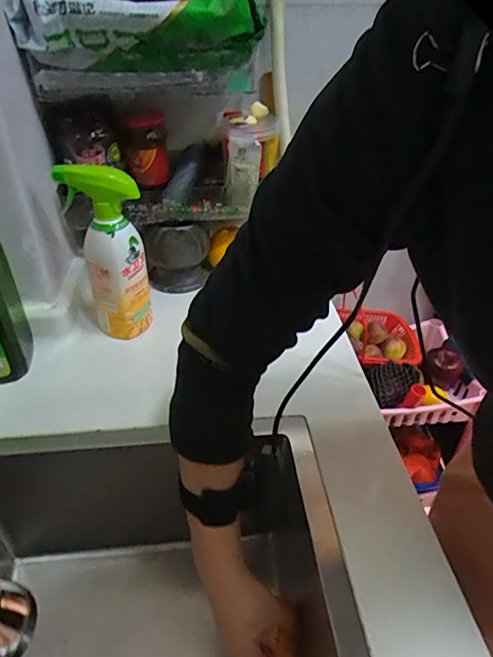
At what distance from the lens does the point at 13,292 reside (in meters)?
0.59

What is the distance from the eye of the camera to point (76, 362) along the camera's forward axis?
2.018 ft

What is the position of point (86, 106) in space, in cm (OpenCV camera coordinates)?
(-20.0, -27.7, 57.2)

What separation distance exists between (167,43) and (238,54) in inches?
3.33

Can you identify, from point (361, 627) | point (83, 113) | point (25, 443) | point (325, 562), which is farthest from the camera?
point (83, 113)

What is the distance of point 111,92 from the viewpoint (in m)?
0.57

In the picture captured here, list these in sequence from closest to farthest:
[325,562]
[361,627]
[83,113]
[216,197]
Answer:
[361,627], [325,562], [83,113], [216,197]

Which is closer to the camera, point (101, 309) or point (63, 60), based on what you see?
point (63, 60)

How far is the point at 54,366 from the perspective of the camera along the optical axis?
1.975 ft

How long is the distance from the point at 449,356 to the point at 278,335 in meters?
0.61

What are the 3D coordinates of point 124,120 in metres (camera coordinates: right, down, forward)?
(-0.163, -0.277, 0.611)

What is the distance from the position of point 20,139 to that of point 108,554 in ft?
1.72

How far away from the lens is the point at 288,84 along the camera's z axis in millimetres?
643

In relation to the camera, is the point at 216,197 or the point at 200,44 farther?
the point at 216,197

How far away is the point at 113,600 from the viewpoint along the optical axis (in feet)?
1.86

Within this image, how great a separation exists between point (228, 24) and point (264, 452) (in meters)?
0.47

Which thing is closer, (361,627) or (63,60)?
(361,627)

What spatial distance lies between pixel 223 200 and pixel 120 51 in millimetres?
231

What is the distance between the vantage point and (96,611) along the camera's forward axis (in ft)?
1.82

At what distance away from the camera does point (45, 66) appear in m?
0.53

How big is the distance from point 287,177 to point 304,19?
45.9 cm

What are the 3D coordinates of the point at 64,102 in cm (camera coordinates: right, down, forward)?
(-22.2, -27.5, 55.8)

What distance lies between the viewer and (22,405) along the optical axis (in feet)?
1.83
